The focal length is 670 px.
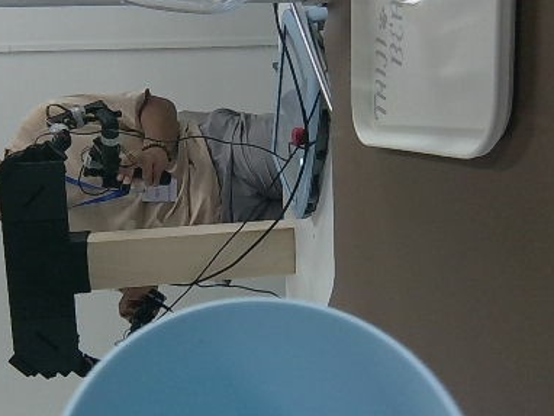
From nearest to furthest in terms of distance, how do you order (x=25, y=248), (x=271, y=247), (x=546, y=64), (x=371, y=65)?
(x=546, y=64), (x=371, y=65), (x=25, y=248), (x=271, y=247)

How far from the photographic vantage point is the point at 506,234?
37.4 centimetres

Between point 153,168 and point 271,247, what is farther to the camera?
point 153,168

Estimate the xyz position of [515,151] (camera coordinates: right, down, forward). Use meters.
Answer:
(0.122, -0.029, 0.360)

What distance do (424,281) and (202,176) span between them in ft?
3.748

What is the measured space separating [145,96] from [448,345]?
1.355 meters

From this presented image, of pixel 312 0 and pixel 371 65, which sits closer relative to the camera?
pixel 371 65

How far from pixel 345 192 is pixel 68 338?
0.793m

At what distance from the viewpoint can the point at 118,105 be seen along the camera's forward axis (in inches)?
64.25

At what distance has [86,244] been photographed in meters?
1.216

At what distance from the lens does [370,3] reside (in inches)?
21.19

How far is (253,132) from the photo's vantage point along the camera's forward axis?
1.581 meters

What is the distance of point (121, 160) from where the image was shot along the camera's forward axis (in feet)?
4.585

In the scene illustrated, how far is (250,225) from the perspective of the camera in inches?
51.69

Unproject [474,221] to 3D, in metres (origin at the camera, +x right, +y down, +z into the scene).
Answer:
(0.115, 0.008, 0.406)

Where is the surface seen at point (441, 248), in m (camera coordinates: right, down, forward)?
(0.106, 0.026, 0.450)

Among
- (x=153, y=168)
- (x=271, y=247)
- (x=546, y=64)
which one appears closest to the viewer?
(x=546, y=64)

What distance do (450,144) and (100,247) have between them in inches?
36.31

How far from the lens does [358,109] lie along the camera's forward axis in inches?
21.84

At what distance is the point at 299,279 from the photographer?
1.266 meters

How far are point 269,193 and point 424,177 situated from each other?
1103mm

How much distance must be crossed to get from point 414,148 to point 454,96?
0.047 metres

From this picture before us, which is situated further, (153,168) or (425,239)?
(153,168)
